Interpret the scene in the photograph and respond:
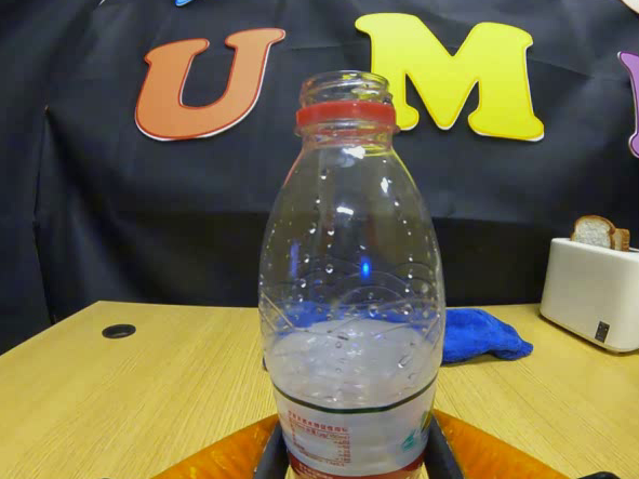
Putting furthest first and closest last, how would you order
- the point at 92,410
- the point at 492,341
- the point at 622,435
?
1. the point at 492,341
2. the point at 92,410
3. the point at 622,435

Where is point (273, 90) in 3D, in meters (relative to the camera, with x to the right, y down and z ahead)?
(-0.081, -0.279, 0.517)

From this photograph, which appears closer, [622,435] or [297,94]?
[622,435]

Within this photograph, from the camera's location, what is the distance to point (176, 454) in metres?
0.194

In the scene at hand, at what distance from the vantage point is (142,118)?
0.530 metres

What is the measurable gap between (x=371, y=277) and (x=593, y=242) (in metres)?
0.515

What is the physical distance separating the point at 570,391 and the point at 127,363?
0.495 m

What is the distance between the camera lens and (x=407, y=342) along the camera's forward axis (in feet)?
0.294

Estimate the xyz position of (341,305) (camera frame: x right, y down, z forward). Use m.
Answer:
(0.005, 0.019, 0.088)

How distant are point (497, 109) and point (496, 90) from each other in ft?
0.148

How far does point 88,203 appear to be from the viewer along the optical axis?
1.847 feet

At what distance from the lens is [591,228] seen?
419 mm

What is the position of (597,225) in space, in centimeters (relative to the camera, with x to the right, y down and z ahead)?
(42.7, -4.1, 41.1)

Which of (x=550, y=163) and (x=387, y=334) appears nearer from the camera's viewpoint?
(x=387, y=334)

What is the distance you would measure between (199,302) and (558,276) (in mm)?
599

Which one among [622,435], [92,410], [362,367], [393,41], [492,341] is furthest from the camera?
[393,41]

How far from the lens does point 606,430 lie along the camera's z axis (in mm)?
173

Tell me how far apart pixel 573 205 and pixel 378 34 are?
0.511 meters

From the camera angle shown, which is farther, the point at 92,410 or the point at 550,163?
the point at 550,163

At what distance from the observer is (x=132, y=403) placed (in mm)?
257

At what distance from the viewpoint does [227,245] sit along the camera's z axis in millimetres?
553

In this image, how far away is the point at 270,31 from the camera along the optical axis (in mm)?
508

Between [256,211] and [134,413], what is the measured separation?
38.0 cm
